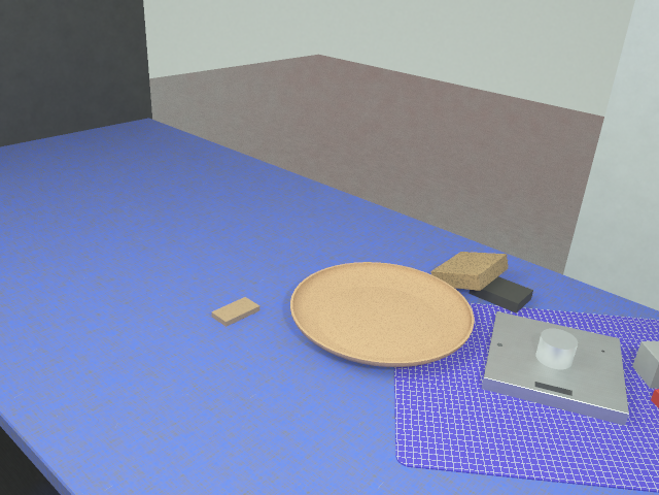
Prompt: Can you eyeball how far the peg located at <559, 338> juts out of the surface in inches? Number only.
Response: 1.3

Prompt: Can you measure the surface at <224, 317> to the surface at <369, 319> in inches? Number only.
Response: 8.5

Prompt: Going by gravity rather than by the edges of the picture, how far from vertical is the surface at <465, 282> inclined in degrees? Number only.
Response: 0

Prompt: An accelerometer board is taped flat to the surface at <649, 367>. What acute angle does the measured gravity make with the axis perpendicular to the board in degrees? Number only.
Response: 90

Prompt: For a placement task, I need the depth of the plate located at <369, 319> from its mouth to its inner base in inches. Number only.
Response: 0.9

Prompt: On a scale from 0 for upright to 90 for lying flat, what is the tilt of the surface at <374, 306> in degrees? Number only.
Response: 90

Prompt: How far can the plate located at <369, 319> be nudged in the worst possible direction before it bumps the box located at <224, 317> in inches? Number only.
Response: 2.0

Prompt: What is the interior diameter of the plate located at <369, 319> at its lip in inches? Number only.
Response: 10.5

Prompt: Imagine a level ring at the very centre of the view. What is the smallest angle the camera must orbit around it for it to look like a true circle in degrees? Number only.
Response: 63

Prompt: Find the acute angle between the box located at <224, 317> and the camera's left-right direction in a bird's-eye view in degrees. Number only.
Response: 46

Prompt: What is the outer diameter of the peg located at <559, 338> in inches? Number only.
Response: 1.9

